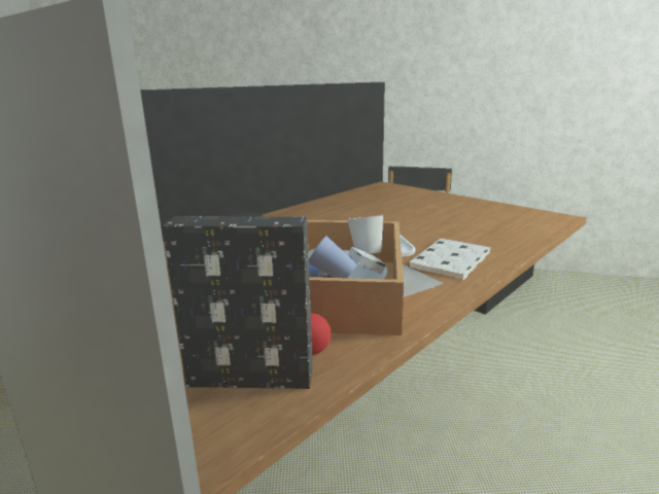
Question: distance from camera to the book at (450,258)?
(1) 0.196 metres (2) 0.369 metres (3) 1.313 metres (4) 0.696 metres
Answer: 3

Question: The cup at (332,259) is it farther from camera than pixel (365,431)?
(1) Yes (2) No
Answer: 2

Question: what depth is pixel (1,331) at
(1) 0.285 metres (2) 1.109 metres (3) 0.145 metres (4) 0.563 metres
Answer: 2

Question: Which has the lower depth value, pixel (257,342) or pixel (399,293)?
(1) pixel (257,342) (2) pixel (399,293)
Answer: 1

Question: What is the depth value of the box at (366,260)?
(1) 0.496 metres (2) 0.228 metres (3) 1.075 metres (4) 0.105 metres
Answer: 3

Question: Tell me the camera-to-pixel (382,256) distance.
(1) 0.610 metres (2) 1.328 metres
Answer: 2

